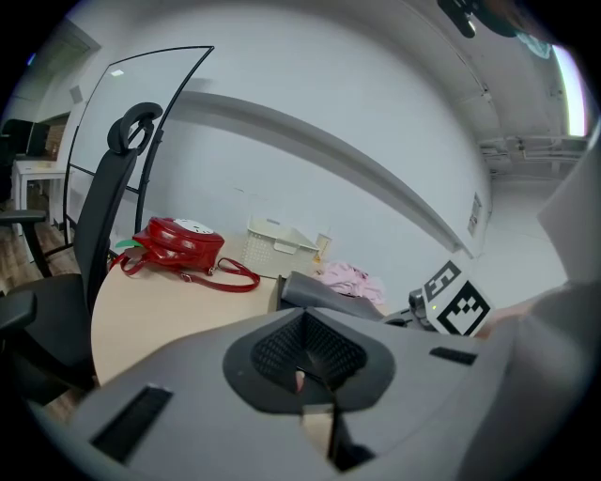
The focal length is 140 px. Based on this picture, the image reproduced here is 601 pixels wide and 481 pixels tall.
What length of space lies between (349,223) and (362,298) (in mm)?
714

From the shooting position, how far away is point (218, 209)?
0.807 m

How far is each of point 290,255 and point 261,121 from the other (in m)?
0.861

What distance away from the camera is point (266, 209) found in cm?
86.1

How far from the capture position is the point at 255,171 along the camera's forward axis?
0.791 metres

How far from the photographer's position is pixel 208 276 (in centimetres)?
33.2

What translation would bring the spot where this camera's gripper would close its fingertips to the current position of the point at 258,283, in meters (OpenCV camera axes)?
(-0.128, 0.065, 0.264)

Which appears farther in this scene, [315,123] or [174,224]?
[315,123]

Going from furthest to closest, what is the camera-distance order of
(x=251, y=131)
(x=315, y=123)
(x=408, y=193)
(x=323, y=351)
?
(x=408, y=193), (x=251, y=131), (x=315, y=123), (x=323, y=351)

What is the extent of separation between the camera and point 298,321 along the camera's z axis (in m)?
0.093

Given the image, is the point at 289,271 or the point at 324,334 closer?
the point at 324,334

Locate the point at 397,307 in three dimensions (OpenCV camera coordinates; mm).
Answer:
(1093, 766, 1350)

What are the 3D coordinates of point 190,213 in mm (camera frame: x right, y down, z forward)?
(-730, -177, 776)

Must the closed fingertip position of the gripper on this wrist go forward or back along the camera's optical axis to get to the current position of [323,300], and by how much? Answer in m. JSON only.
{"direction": "forward", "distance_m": 0.162}

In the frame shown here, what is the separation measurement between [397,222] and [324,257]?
0.777m

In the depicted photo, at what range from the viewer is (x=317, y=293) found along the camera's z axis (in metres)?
0.288

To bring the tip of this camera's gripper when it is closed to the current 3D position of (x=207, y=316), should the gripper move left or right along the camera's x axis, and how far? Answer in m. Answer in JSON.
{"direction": "left", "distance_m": 0.190}

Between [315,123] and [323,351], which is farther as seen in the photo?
[315,123]

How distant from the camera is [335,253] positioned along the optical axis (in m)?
1.024

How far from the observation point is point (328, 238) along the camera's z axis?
0.737 m

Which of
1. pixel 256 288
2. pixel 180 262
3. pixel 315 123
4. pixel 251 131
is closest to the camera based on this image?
pixel 180 262

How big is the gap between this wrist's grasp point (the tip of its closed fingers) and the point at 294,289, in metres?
0.166

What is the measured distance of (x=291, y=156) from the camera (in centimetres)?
80.3

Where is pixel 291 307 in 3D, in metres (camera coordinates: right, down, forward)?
(-0.020, 0.126, 0.251)

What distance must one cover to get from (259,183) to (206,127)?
0.533 metres

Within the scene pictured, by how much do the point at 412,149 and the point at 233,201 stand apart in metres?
1.320

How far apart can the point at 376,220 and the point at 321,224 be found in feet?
1.460
